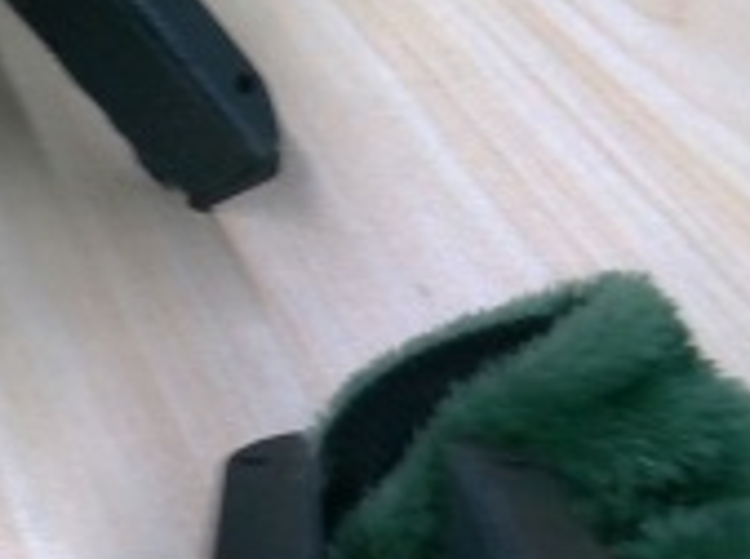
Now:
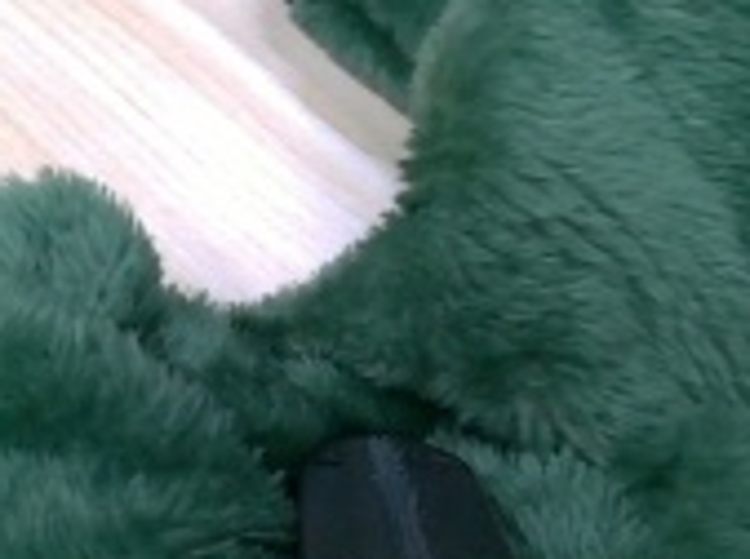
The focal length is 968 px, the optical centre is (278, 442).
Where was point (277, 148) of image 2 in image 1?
out of view
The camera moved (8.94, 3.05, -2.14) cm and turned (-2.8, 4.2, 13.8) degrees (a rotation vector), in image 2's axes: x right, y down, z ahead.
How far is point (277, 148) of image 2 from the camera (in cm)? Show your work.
Same point in image 1: out of view, so can't triangulate
Depth by eye ≈ 14.4 cm
